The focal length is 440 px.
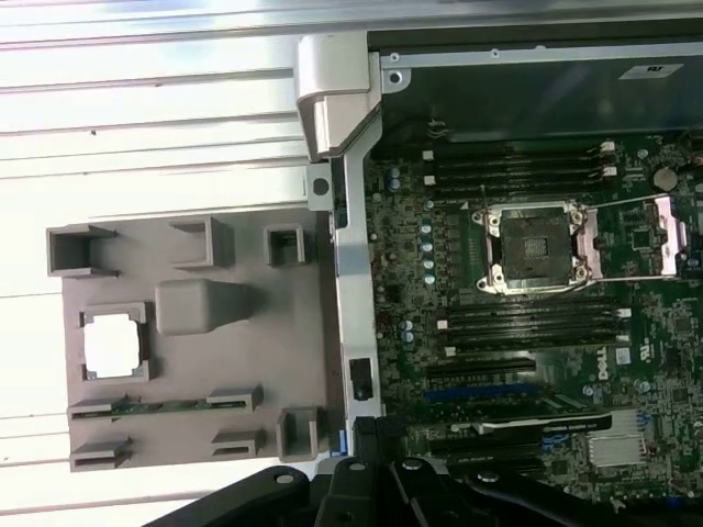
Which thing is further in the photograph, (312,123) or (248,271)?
(248,271)

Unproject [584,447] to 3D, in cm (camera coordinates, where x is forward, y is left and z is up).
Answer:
(35.7, -19.5, -14.7)

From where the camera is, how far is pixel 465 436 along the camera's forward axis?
35.2 cm

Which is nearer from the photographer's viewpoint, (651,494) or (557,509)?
(557,509)

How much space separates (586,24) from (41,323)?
0.446 meters

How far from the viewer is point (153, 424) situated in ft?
1.185

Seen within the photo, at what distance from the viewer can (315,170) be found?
0.225 meters

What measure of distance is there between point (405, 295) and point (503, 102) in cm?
16.1

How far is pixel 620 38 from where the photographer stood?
216mm

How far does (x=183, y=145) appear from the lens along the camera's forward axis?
0.379 meters

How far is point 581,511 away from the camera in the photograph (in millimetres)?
92

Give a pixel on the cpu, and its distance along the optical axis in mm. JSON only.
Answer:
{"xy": [113, 346], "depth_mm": 349}

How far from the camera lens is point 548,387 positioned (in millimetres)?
358

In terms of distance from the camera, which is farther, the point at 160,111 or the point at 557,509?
the point at 160,111

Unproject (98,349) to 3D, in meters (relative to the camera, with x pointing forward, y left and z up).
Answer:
(0.348, 0.203, -0.064)

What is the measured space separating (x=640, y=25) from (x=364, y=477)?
0.250m

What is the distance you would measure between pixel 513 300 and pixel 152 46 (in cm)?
38.3

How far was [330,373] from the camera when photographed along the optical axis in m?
0.364
